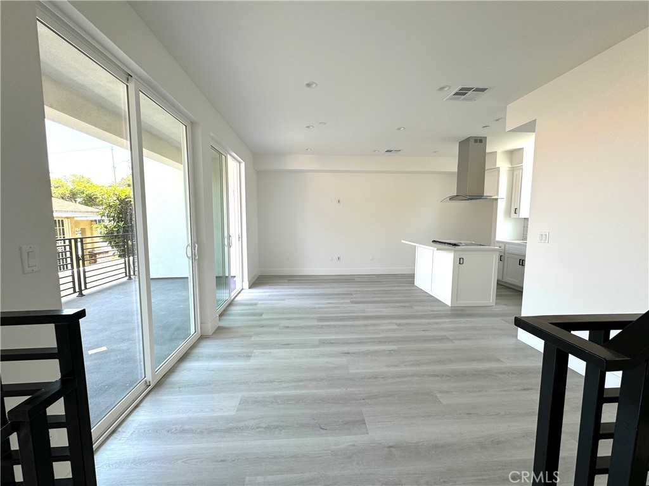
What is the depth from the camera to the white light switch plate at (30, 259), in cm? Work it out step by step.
Edge pixels: (28, 245), (31, 272)
True span parallel to the image plane ≈ 11.8 cm
Span in pixels = √((31 - 28)² + (272 - 245)²) = 27 px
Focal length ≈ 260 px
Depth = focal length × true span / span in pixels = 260 × 11.8 / 27 = 113.6 cm
